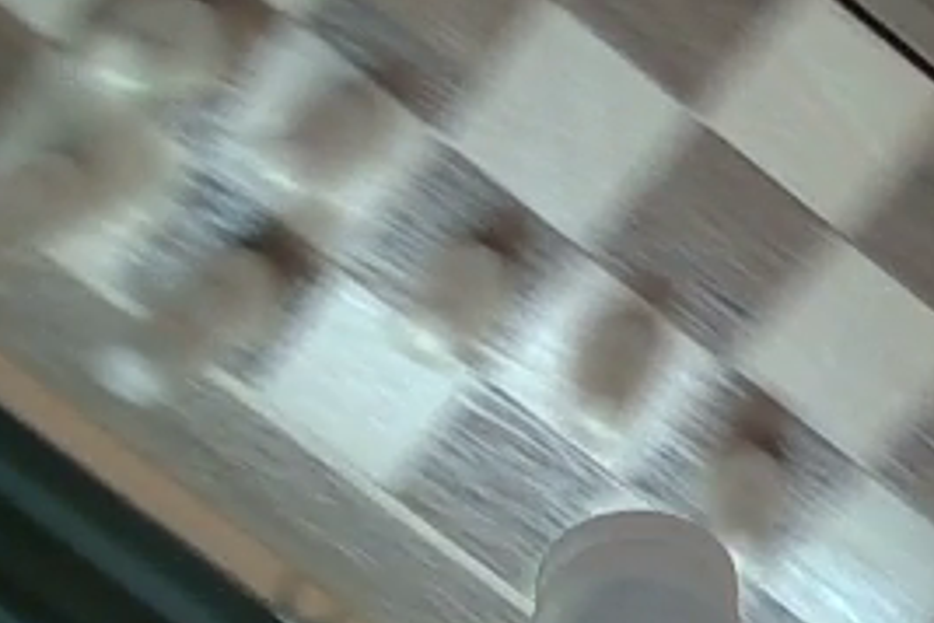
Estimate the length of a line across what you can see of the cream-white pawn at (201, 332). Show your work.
Real size ≈ 1.5 cm
Edge pixels: (169, 295), (224, 359)
Size in the image = √((224 - 169)² + (359 - 295)²) = 84 px
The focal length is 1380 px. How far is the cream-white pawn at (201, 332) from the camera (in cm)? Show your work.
Distance from the camera = focal length · real size / size in the image = 1380 · 1.5 / 84 = 24.6 cm
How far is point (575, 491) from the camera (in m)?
0.244
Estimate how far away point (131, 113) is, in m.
0.233
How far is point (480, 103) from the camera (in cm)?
22.5
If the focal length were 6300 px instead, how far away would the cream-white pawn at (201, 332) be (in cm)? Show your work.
Distance from the camera = focal length · real size / size in the image = 6300 · 1.5 / 84 = 112.5 cm
